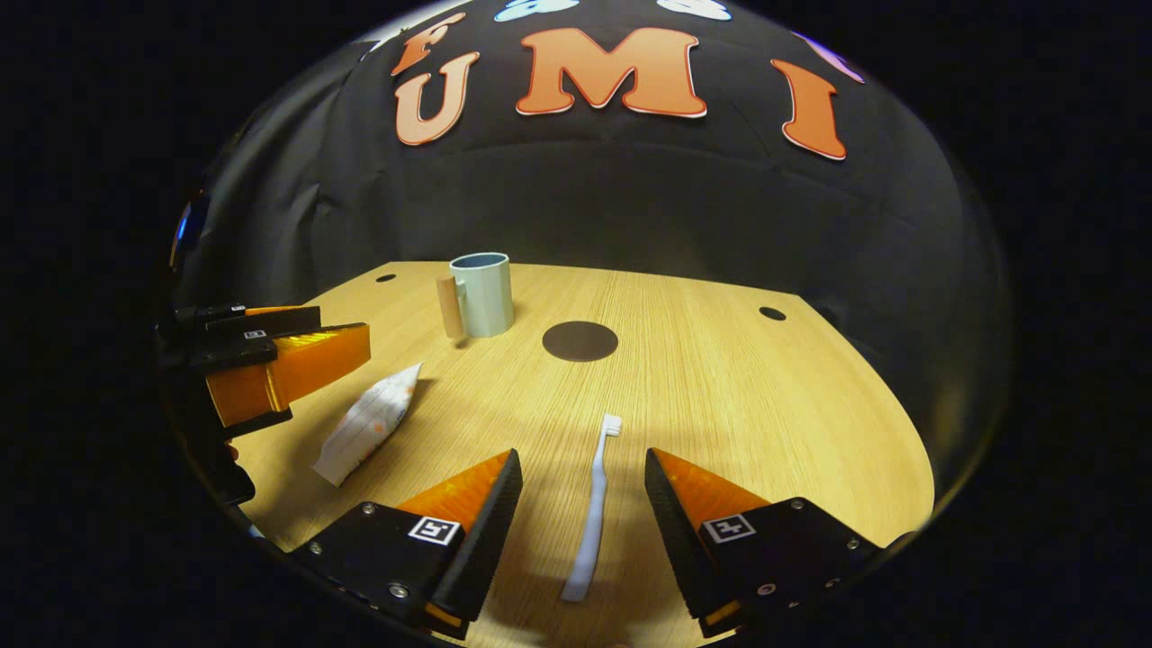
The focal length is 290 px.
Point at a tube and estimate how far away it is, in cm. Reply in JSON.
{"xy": [364, 423], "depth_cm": 17.8}
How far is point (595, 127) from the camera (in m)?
0.402
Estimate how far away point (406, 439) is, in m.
0.197
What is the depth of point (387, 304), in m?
0.436
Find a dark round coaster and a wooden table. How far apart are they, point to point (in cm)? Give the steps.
Dark round coaster: at (579, 341), depth ≈ 34.9 cm
Wooden table: at (720, 387), depth ≈ 27.2 cm
Difference in the image plane ≈ 15.7 cm
Depth difference = 34.9 − 27.2 = 7.7 cm
Total distance = √(difference in the image plane² + depth difference²) = √(15.7² + 7.7²) = 17.5 cm
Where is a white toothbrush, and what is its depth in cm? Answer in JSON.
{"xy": [594, 504], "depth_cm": 15.8}
